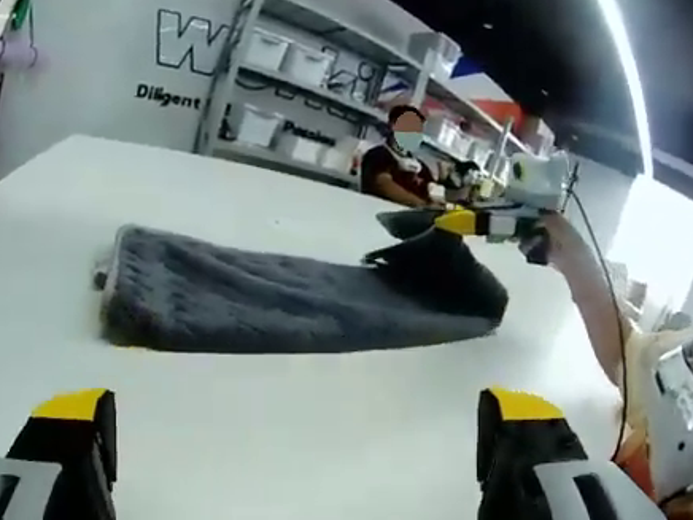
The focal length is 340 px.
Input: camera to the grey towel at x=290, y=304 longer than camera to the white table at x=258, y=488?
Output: yes
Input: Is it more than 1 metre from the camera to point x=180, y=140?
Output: yes
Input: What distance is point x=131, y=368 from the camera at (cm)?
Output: 17.6
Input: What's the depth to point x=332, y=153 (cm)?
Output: 253.5
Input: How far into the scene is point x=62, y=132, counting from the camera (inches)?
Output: 66.8
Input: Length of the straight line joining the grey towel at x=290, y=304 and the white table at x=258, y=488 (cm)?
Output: 17.5
